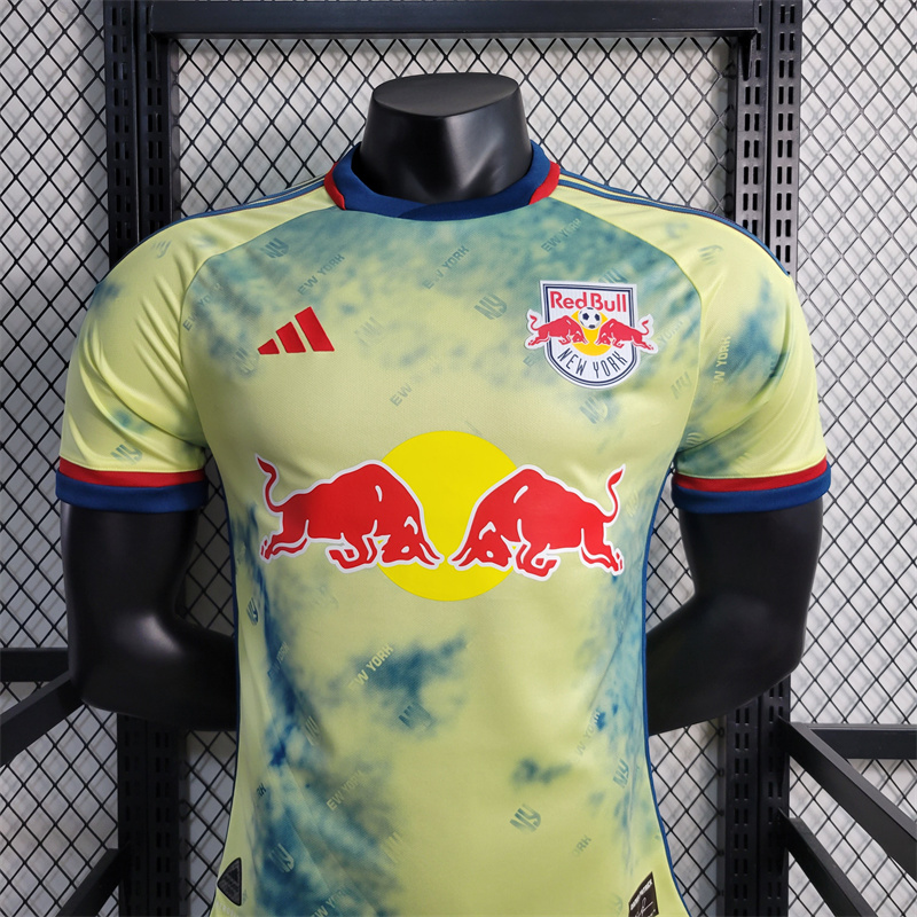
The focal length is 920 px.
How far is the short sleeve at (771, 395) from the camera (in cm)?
68.0
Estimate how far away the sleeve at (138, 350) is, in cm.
70.0
